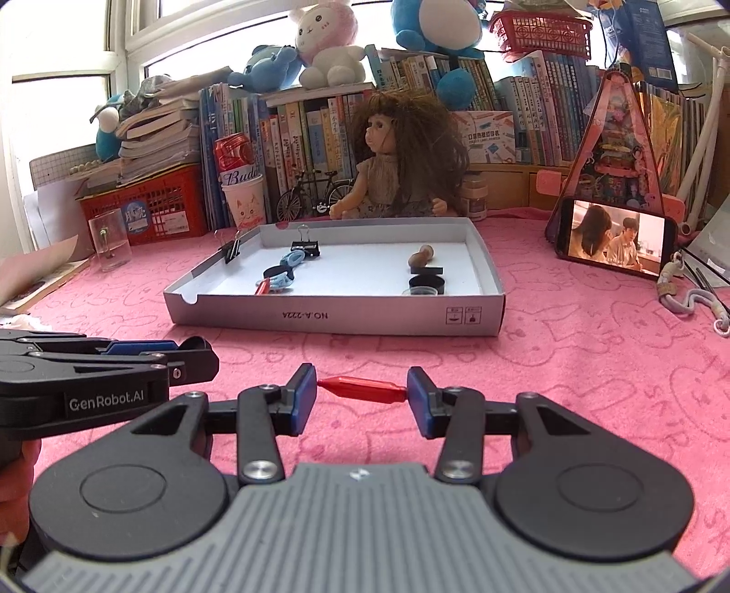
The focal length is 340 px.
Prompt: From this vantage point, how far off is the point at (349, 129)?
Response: 58.3 cm

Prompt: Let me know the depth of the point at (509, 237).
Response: 45.3 cm

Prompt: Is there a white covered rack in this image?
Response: no

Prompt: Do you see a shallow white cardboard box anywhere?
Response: yes

